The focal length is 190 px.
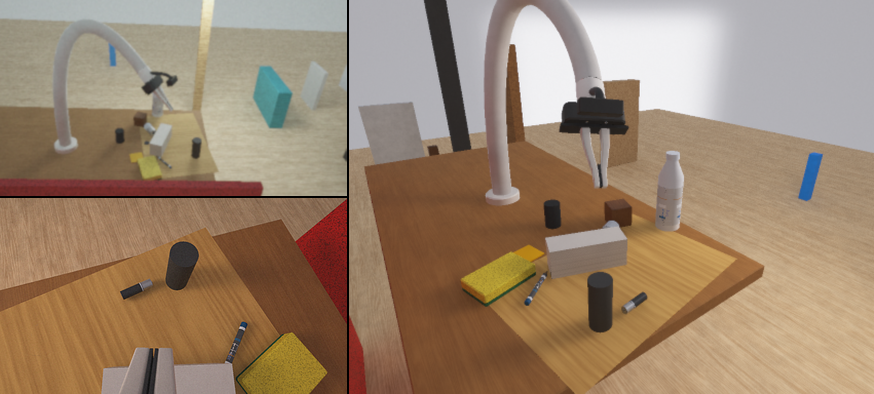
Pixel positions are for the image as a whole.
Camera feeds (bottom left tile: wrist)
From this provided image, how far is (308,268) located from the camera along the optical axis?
0.35 meters

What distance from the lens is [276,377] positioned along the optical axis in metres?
0.26

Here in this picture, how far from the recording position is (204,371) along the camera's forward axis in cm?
22.3

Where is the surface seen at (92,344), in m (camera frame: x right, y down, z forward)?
(-0.114, 0.069, 0.274)

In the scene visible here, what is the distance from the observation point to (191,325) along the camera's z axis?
29.7 cm

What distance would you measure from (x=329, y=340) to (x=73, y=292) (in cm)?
41.7

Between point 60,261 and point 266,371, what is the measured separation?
1192 millimetres

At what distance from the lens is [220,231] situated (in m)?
1.30

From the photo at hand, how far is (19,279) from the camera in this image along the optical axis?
3.458ft

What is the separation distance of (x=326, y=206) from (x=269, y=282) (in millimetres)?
1681

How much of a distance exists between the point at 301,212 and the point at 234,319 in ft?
5.17

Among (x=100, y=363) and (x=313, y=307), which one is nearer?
(x=100, y=363)

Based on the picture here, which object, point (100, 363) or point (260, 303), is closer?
point (100, 363)

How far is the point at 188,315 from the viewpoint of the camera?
302 mm

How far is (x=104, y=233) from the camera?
47.22 inches

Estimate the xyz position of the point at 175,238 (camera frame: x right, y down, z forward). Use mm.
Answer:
(14, -378, 1243)
